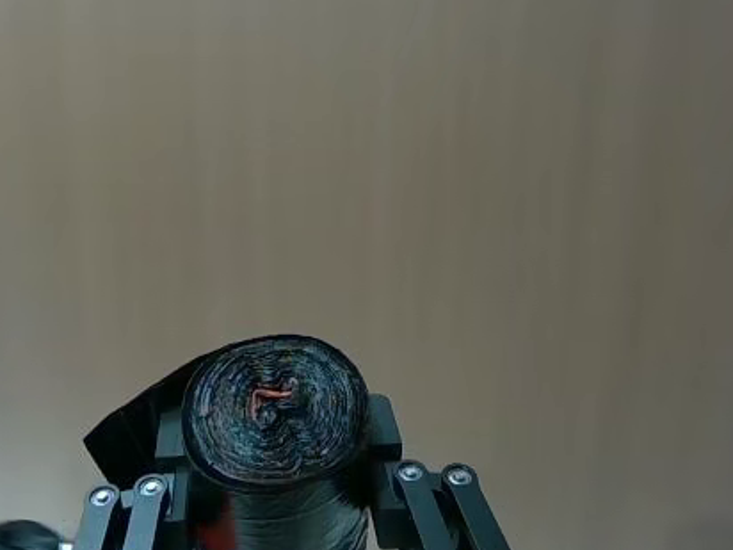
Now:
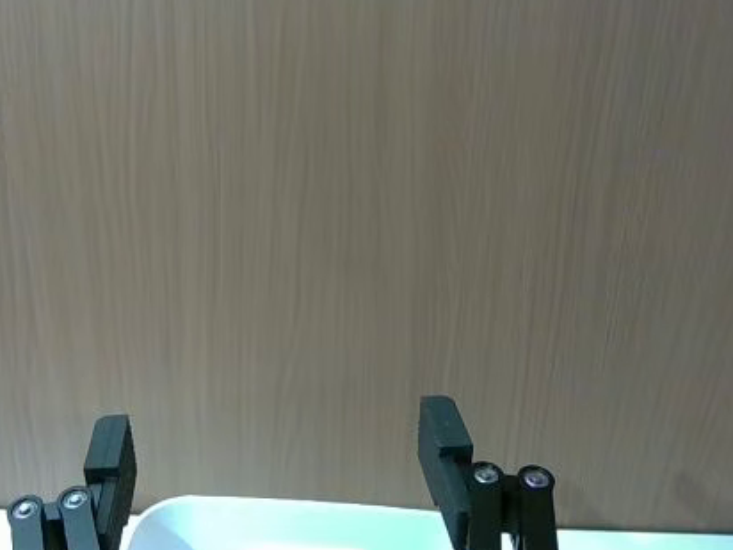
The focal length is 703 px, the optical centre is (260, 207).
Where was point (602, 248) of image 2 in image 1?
out of view
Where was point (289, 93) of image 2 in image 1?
[486, 180]
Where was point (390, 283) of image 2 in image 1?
[580, 375]
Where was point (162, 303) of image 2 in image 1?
hidden
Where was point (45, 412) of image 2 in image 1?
hidden
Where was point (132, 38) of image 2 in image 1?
[334, 122]
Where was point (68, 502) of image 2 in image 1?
on the gripper
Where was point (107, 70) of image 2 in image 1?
[307, 151]
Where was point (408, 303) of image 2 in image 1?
[598, 397]
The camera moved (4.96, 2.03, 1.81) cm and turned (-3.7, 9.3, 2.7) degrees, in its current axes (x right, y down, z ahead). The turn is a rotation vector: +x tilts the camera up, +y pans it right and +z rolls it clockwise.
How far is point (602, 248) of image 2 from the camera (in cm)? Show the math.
In image 1: out of view, so can't triangulate
Depth ≈ 46.6 cm
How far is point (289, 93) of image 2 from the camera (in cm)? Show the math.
In image 1: (486, 180)
Lens distortion: small
Without the rotation = (486, 180) rotated by (3.7, -9.3, -2.7) degrees = (364, 128)
Shift in x = 364 - 289 = 75 px
Pixels from centre = 364 - 260 = 104 px
Depth = (focal length * move right - pixels from centre * move ahead) / shift = (703 * 4.96 - 104 * 1.81) / 75 = (3486.88 - 188.24) / 75 = 3298.64 / 75 = 44.0 cm
